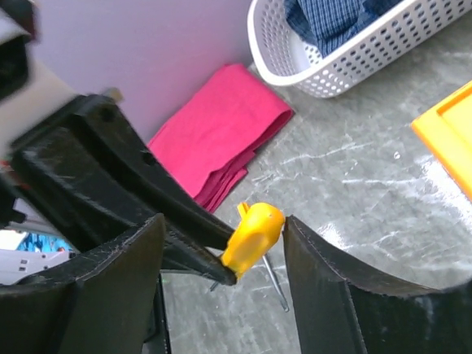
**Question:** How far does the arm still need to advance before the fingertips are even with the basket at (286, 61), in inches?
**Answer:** Approx. 14.5 in.

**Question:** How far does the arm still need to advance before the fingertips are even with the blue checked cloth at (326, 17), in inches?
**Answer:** Approx. 13.9 in.

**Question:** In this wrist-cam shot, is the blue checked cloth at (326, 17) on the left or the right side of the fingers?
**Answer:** Right.

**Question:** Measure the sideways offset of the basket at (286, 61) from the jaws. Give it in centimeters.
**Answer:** 8.2 cm right.

